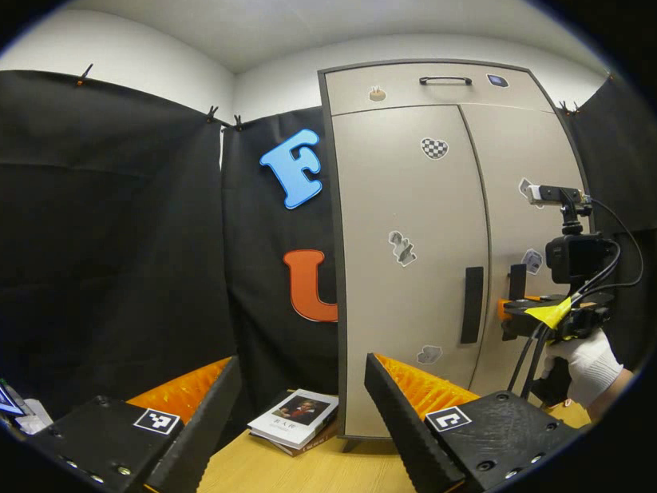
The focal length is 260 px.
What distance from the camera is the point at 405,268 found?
16.34 inches

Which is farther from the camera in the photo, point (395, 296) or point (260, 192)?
point (260, 192)

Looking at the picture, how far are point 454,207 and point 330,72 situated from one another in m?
0.42

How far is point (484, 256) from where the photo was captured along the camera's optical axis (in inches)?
14.86

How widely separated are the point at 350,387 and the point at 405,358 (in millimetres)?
136

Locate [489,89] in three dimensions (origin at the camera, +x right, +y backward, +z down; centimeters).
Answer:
(34.5, -35.2, -36.8)

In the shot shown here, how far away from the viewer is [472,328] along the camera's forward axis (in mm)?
357

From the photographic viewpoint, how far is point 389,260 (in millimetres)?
422

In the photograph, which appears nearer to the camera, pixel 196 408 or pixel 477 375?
pixel 196 408

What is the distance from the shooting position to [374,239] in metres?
0.43

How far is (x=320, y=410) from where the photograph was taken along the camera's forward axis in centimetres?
64.3

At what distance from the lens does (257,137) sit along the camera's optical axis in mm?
975

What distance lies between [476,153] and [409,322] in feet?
1.19

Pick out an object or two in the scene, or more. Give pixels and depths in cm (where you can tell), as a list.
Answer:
- grey shoe cabinet (405, 197): 41.2 cm
- black handle (445, 80): 37.8 cm
- book (295, 419): 58.3 cm
- wooden table (318, 485)

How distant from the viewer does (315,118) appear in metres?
0.93

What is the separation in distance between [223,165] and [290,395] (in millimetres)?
1050

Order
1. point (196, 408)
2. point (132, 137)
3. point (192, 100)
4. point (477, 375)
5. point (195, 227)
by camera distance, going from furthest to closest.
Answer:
point (192, 100) > point (195, 227) > point (132, 137) > point (477, 375) > point (196, 408)

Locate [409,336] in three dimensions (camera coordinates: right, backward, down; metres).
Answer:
(0.147, -0.415, 0.181)
